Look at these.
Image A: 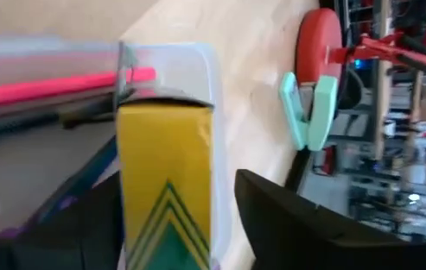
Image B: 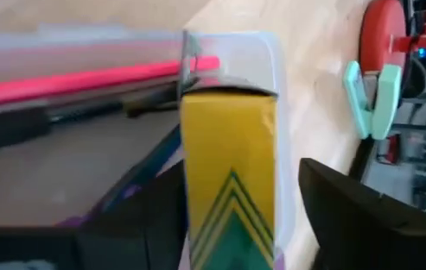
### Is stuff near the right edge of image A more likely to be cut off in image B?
yes

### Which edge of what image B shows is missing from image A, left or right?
left

